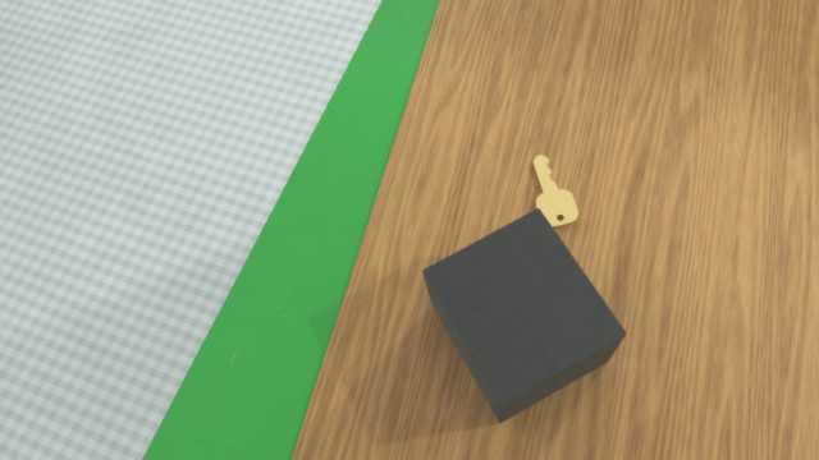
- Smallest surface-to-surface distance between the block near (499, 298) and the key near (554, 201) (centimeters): 1.5 centimetres
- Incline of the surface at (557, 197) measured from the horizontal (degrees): 1°
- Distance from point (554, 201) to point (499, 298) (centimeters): 9.5 centimetres
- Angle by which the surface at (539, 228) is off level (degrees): 0°
